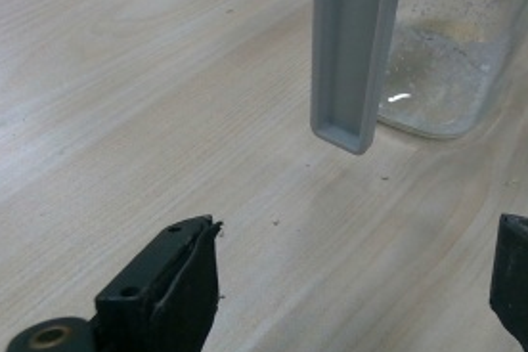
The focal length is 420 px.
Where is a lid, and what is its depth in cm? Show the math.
Location: (352, 62)
Endpoints: (312, 64), (385, 68)
Apparent span = sqrt((385 - 312)^2 + (68 - 64)^2) = 73 px
True span ≈ 2.2 cm
Distance = focal length * true span / apparent span = 420 * 2.2 / 73 = 12.7 cm
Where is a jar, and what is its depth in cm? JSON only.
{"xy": [448, 62], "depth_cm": 19.3}
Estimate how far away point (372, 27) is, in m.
0.110
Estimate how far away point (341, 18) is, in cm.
11.3
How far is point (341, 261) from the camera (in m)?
0.145
